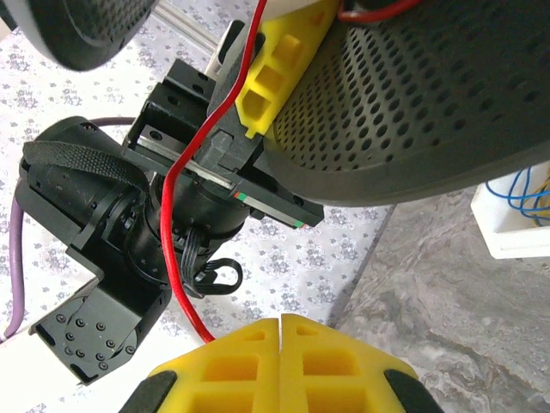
Of the spot at <501, 298> and the spot at <48, 86>, the more distant from the viewpoint is the spot at <48, 86>.
Given the spot at <97, 234> and the spot at <163, 46>, the farther one from the lens is the spot at <163, 46>.
The camera sees the spot at <400, 34> at a depth of 8.5 centimeters.
